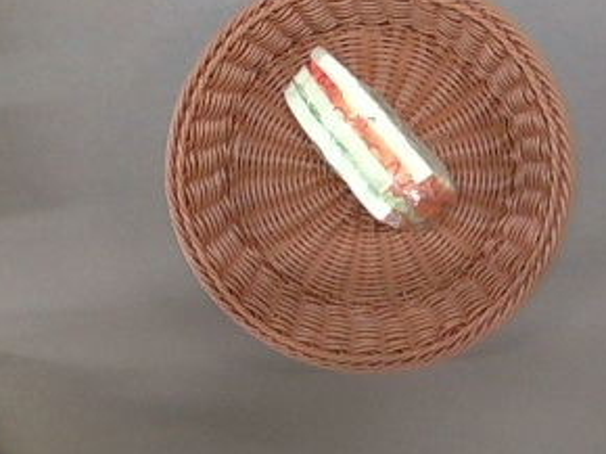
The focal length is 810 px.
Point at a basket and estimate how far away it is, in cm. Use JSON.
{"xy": [258, 266], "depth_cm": 63.5}
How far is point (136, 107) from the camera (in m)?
0.64
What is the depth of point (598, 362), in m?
0.66
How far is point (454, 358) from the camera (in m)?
0.66
